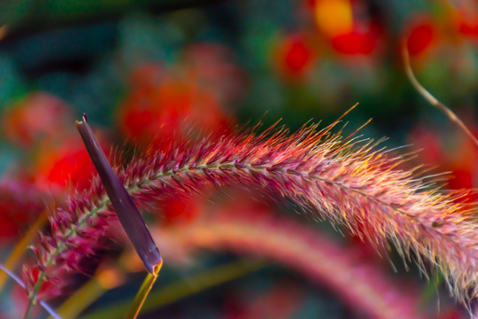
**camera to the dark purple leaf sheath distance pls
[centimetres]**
23.5

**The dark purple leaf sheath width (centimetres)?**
0.7

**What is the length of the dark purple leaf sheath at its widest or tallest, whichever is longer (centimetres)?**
5.5

